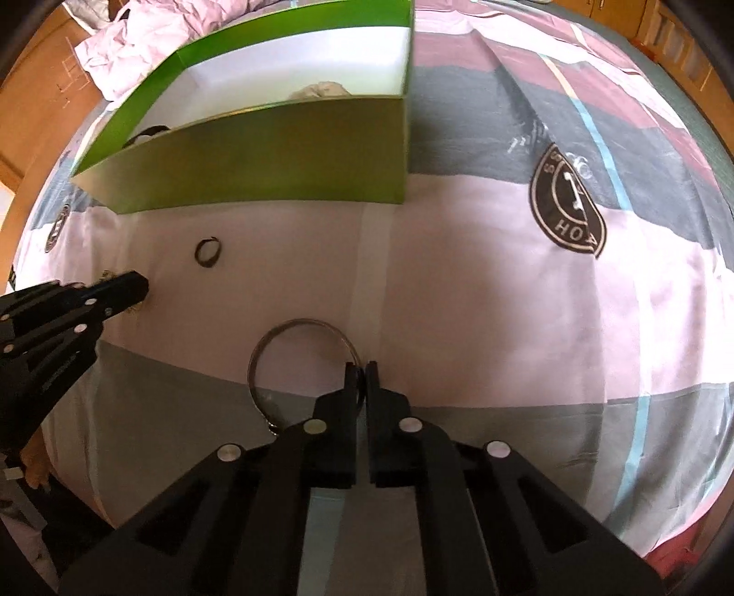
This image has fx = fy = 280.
Prompt: Which of the green box located at (275, 151) and the spot at (156, 280) is at the greater distance from the camera?
Response: The spot at (156, 280)

Prompt: how far apart the green box located at (275, 151) and the spot at (259, 245)
In inches, please.
Response: 2.2 in

Prompt: If I'm looking through this camera, how far away is the pink-and-grey patterned bedsheet located at (482, 274), in inches?
Response: 5.3 in

